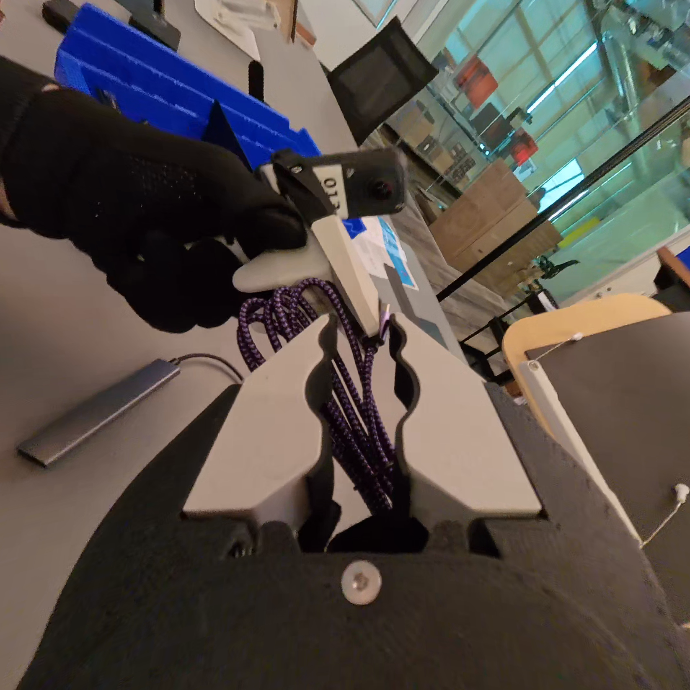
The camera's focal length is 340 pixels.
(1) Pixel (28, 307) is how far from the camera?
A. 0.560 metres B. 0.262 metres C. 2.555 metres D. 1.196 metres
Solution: B
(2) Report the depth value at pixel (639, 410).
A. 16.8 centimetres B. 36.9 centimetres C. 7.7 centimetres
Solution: B
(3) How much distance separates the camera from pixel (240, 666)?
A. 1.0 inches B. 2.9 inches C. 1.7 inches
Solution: C
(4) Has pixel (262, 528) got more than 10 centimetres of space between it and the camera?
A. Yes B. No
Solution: B
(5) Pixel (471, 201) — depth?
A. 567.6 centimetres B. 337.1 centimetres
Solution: B
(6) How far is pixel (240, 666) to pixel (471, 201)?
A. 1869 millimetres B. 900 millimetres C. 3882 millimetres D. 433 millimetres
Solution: C
